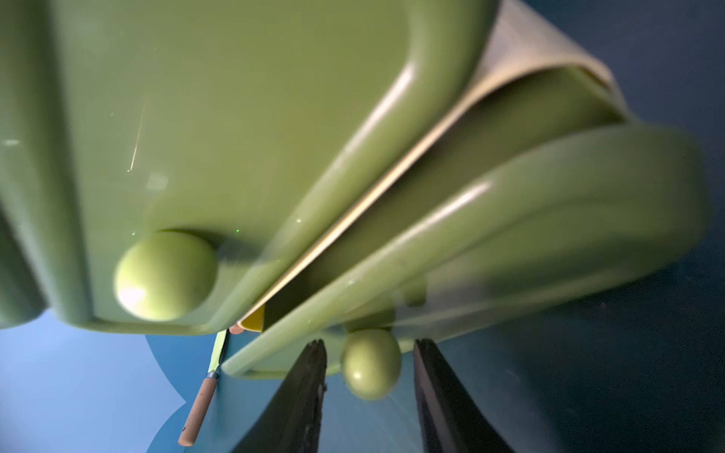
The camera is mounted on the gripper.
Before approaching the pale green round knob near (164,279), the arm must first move 5.0 centimetres to the left and 4.6 centimetres up.
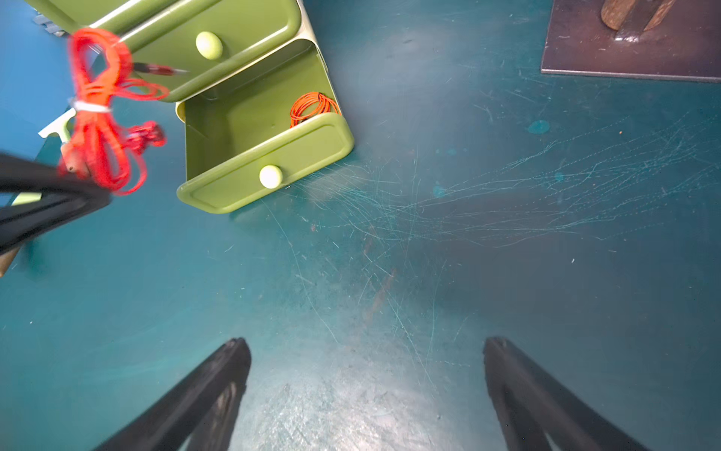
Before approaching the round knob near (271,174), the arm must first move 9.9 centimetres to the left and 0.1 centimetres up.
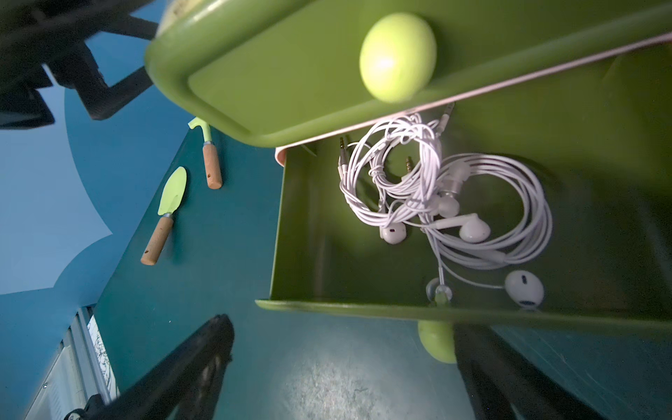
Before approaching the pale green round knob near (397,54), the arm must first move 1.8 centimetres to the right and 9.2 centimetres up.
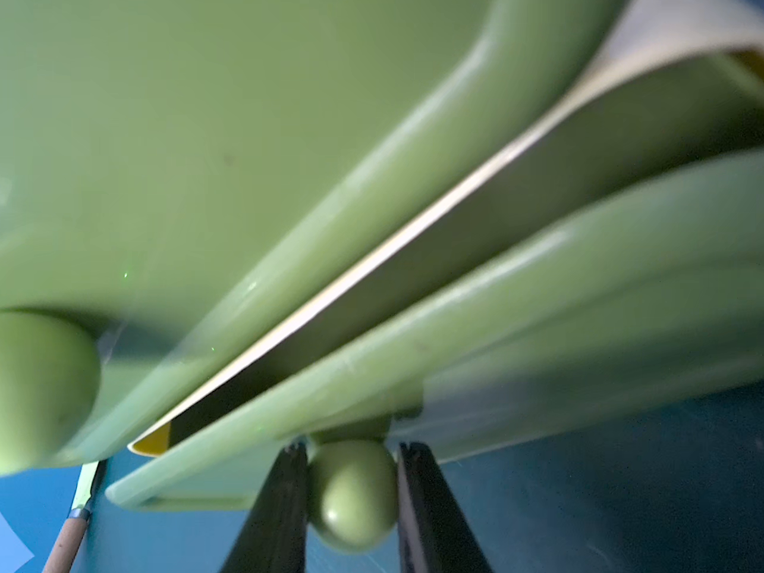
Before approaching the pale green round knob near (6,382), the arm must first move 4.6 centimetres to the left and 4.8 centimetres up.
